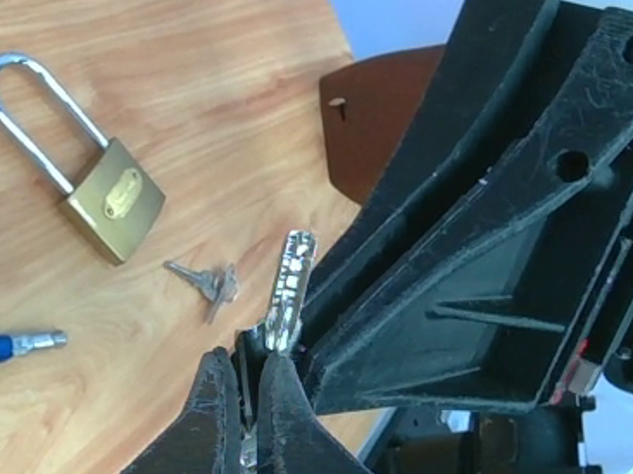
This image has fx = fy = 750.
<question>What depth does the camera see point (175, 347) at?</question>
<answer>The distance from the camera to point (175, 347) is 41.1 centimetres.</answer>
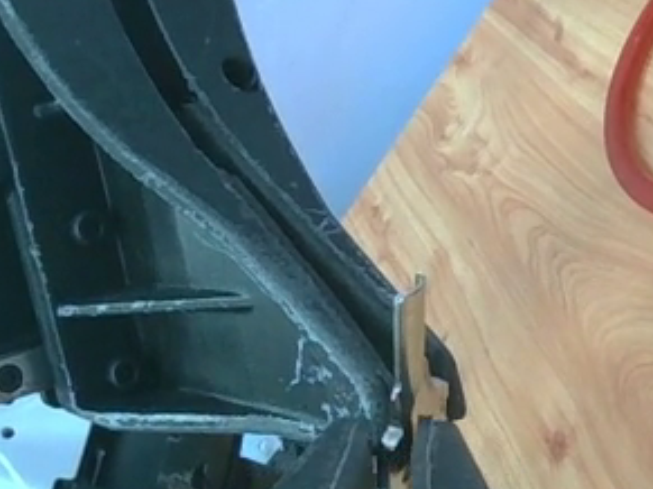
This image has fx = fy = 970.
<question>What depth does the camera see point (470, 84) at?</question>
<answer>The distance from the camera to point (470, 84) is 65.1 centimetres.</answer>
